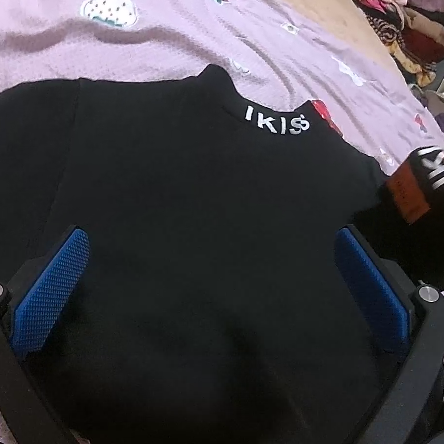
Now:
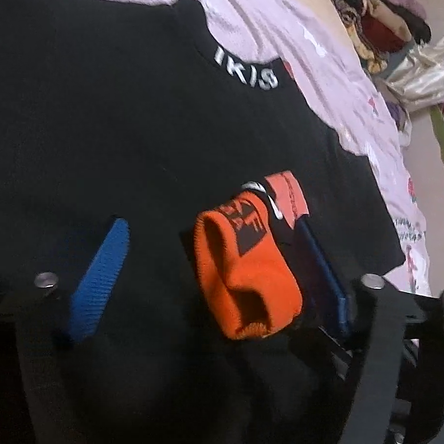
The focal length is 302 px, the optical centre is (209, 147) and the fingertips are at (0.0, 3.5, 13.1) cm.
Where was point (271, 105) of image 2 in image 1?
[305, 148]
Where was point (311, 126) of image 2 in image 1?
[349, 159]
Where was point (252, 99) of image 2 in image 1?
[284, 146]
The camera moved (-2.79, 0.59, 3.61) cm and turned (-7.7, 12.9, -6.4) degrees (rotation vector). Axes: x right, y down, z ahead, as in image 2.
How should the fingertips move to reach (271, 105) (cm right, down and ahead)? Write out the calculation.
In image 1: (305, 148)
Lens distortion: small
Without the rotation = (305, 148) rotated by (7.7, -12.9, 6.4) degrees = (236, 115)
Shift in x = 236 - 271 = -35 px
Pixels from centre = 236 - 209 = 27 px
Depth = (focal length * move right - pixels from centre * move ahead) / shift = (302 * (-2.79) - 27 * 3.61) / (-35) = (-842.58 - 97.47) / (-35) = -940.05 / (-35) = 26.9 cm
Right of the camera ≈ 5.7 cm
Down from the camera ≈ -3.8 cm
Offset = (right, down, depth) - fingertips = (5.7, -3.8, 26.9) - (0.0, 3.5, 13.1) = (5.7, -7.3, 13.8) cm
Between the fingers? no
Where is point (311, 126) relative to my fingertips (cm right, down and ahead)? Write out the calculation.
In image 1: (349, 159)
Lens distortion: too large to triangulate
Depth by eye ≈ 31.2 cm
Right of the camera ≈ 11.0 cm
Down from the camera ≈ -2.2 cm
Offset = (right, down, depth) - fingertips = (11.0, -2.2, 31.2) - (0.0, 3.5, 13.1) = (11.0, -5.7, 18.1) cm
Between the fingers? no
